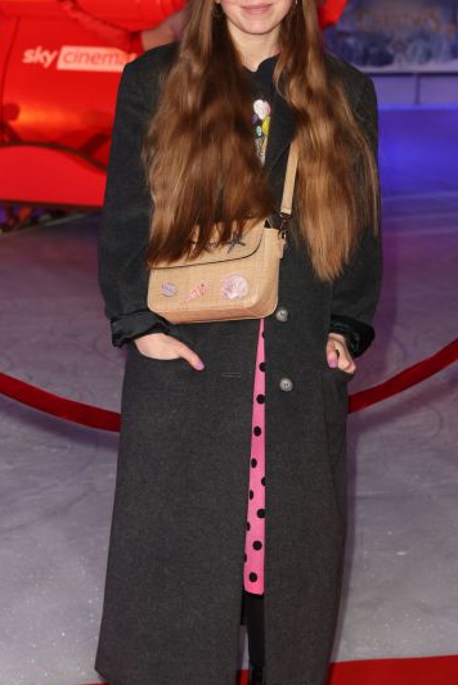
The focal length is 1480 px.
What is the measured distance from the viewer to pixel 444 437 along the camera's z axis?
4.60m

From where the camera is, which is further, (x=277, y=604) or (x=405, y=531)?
(x=405, y=531)

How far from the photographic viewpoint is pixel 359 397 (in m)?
3.26

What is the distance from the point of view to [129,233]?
2.41 m

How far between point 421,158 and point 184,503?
8.46 m

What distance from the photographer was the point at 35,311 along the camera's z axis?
617 centimetres

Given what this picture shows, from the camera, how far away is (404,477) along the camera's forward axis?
4.22 m

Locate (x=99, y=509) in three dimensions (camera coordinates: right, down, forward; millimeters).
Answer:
(-344, 445, 3934)

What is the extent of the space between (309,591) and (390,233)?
217 inches

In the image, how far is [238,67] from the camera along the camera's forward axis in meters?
2.39

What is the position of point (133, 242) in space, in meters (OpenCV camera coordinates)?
(-0.16, -0.16, 2.41)

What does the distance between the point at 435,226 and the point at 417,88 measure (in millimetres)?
6632

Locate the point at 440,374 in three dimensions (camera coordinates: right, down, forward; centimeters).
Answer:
(76, 11, 527)

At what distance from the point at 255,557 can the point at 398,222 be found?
581 cm

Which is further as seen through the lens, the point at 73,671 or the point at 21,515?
the point at 21,515

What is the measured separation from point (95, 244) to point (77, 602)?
4465 mm

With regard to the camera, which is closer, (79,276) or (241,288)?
(241,288)

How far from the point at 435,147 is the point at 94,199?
4.79m

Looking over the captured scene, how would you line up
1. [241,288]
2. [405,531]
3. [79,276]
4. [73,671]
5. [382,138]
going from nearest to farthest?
[241,288]
[73,671]
[405,531]
[79,276]
[382,138]

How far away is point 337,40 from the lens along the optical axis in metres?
14.1

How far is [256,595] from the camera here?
99.0 inches

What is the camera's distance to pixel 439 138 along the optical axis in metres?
11.8

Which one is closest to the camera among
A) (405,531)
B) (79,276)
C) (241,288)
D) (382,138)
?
(241,288)
